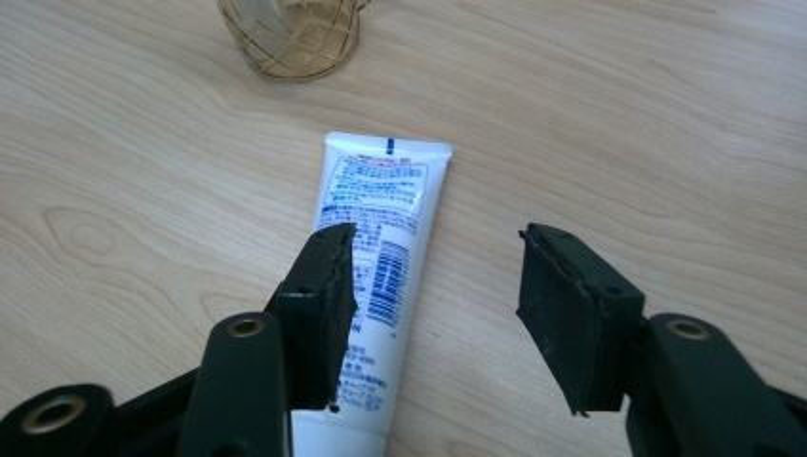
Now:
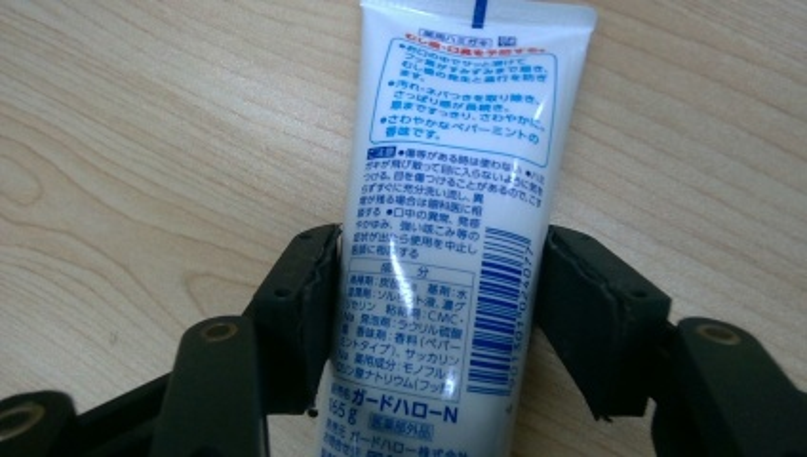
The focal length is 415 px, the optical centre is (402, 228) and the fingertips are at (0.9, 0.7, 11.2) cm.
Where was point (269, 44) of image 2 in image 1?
[270, 164]
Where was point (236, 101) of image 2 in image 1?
[248, 194]
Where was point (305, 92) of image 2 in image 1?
[290, 188]
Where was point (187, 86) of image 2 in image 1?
[218, 186]
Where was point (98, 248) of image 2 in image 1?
[145, 279]
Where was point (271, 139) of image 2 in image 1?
[266, 214]
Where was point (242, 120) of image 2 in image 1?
[250, 204]
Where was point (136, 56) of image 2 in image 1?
[189, 170]
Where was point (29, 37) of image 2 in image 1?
[124, 160]
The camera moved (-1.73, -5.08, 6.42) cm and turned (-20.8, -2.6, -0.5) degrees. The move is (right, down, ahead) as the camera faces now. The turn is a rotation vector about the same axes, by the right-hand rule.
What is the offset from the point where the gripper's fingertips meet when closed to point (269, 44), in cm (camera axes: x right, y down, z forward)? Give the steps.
Same point in image 1: (270, 164)
Lens distortion: small
With the camera's turn undone = (270, 164) rotated by (20.8, 2.6, 0.5) degrees = (276, -6)
Shift in y = -6 - 44 = -50 px
Pixels from centre = -6 - 228 = -234 px
Depth = (focal length × move down - pixels from centre × move ahead) / shift = (415 × (-5.08) - (-234) × 6.42) / (-50) = (-2108.2 - (-1502.28)) / (-50) = -605.92 / (-50) = 12.1 cm
Right of the camera = (x - centre x) × depth / focal length = (269 - 402) × 12.1 / 415 = -3.9 cm
Down from the camera = (y - centre y) × depth / focal length = (44 - 228) × 12.1 / 415 = -5.4 cm
Offset = (right, down, depth) - fingertips = (-3.9, -5.4, 12.1) - (0.9, 0.7, 11.2) = (-4.8, -6.1, 0.9) cm
Between the fingers? no
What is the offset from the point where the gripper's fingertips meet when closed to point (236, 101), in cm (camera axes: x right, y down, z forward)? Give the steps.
Same point in image 1: (248, 194)
Lens distortion: small
With the camera's turn undone = (248, 194) rotated by (20.8, 2.6, 0.5) degrees = (256, 31)
Shift in y = 31 - 101 = -70 px
Pixels from centre = 31 - 228 = -197 px
Depth = (focal length × move down - pixels from centre × move ahead) / shift = (415 × (-5.08) - (-197) × 6.42) / (-70) = (-2108.2 - (-1264.74)) / (-70) = -843.46 / (-70) = 12.0 cm
Right of the camera = (x - centre x) × depth / focal length = (236 - 402) × 12.0 / 415 = -4.8 cm
Down from the camera = (y - centre y) × depth / focal length = (101 - 228) × 12.0 / 415 = -3.7 cm
Offset = (right, down, depth) - fingertips = (-4.8, -3.7, 12.0) - (0.9, 0.7, 11.2) = (-5.7, -4.4, 0.8) cm
Between the fingers? no
